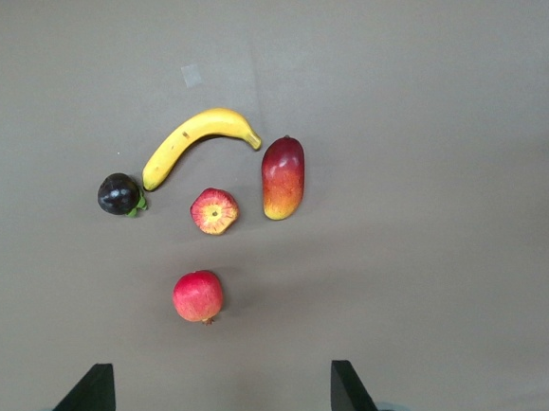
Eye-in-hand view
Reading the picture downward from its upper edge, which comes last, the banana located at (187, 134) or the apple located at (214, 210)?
the apple

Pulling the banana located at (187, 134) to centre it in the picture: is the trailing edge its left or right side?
left

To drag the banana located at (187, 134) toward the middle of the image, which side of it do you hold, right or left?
right

